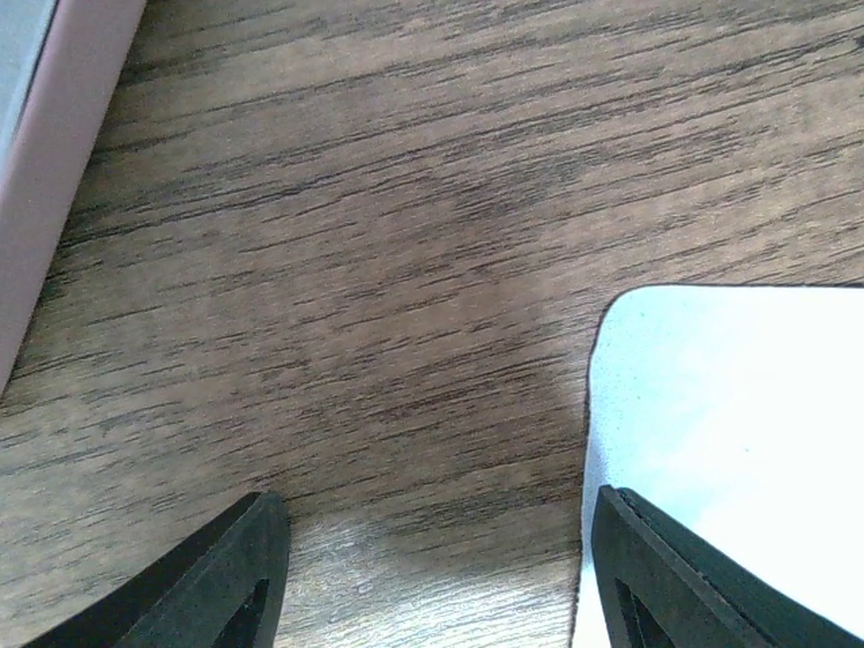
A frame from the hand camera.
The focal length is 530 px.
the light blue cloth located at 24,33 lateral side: left
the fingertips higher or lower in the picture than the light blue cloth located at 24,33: lower
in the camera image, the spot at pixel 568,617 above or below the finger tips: below
